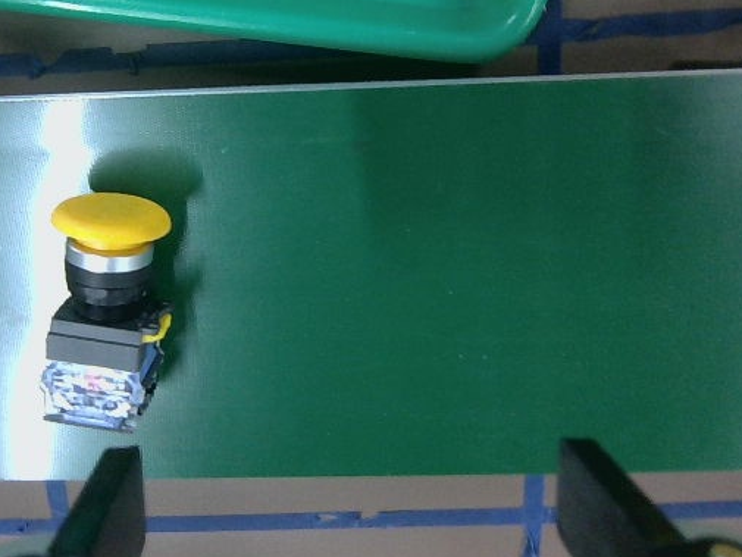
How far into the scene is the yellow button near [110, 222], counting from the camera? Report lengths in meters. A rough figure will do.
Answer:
0.23 meters
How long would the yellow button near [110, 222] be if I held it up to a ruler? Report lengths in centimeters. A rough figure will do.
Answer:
4 centimeters
